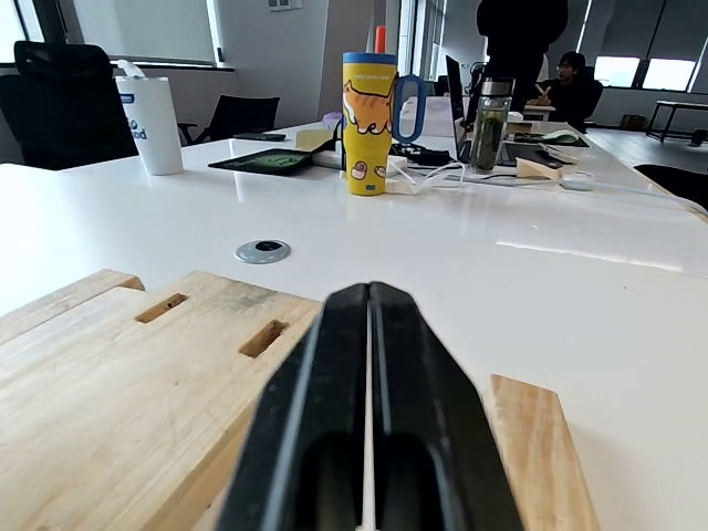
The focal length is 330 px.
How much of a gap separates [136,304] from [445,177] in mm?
611

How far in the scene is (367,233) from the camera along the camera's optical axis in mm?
425

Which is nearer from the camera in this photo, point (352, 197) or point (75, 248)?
point (75, 248)

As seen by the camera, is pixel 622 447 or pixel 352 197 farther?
pixel 352 197

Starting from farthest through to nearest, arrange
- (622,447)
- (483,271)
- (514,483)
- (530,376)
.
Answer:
1. (483,271)
2. (530,376)
3. (622,447)
4. (514,483)

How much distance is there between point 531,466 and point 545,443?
1.6 cm

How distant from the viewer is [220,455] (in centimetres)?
14.7

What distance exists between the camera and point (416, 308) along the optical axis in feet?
0.269

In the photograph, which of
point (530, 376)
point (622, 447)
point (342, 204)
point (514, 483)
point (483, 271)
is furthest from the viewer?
point (342, 204)

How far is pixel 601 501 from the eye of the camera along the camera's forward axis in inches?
5.98

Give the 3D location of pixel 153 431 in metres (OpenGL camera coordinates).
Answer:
(-0.093, -0.068, -0.151)

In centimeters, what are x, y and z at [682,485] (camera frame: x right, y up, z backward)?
(15.4, -9.8, -15.7)

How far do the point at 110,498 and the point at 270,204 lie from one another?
445 millimetres

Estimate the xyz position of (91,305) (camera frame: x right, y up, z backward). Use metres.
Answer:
(-0.189, -0.018, -0.236)

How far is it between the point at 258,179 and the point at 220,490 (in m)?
0.596

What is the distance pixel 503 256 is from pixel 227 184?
0.491 m

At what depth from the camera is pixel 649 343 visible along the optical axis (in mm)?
249

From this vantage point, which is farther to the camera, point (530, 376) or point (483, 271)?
point (483, 271)

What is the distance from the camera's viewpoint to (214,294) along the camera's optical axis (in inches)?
9.78

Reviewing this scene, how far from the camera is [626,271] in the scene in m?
0.348

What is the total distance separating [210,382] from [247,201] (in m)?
0.407

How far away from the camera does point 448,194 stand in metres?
0.597

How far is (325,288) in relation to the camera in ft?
1.010
